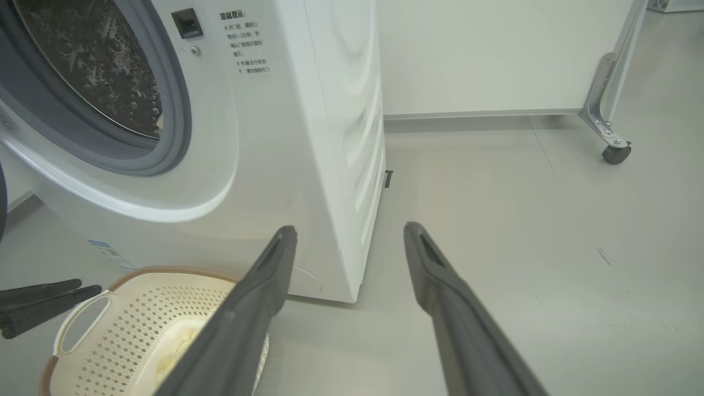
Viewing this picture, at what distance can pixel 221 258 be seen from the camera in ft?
1.55

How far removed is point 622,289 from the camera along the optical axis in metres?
0.46

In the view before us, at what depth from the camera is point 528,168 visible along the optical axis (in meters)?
0.74

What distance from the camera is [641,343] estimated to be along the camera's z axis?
1.294 ft

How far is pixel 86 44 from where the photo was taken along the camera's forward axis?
45.3 cm

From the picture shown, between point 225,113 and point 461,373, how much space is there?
0.29 meters

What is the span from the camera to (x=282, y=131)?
26.1 centimetres

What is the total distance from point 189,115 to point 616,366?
670 millimetres

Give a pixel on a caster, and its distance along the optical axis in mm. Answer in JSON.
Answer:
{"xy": [615, 154], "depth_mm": 685}

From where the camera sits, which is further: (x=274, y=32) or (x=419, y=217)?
(x=419, y=217)

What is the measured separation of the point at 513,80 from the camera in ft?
2.56

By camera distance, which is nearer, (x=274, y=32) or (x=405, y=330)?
(x=274, y=32)

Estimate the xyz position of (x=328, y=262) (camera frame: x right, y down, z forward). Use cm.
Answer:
(-3.2, 9.8, 40.7)

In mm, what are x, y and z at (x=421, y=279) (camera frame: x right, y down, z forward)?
(23, 27, 89)

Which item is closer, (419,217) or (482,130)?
(419,217)

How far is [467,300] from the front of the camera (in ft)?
0.24

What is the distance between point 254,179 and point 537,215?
61.6 centimetres

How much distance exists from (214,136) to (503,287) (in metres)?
0.53
